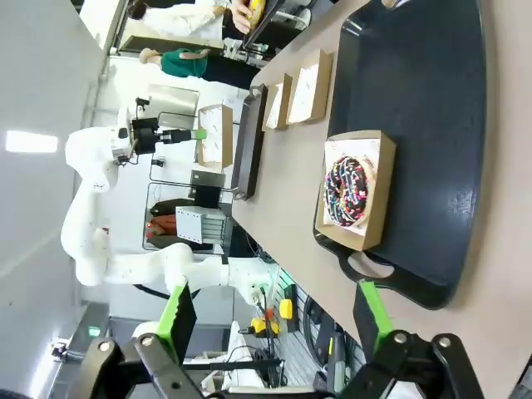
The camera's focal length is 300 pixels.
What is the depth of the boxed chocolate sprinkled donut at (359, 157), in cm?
38.7
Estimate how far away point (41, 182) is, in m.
2.725
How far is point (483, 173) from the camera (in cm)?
22.8
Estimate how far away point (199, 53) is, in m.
2.733
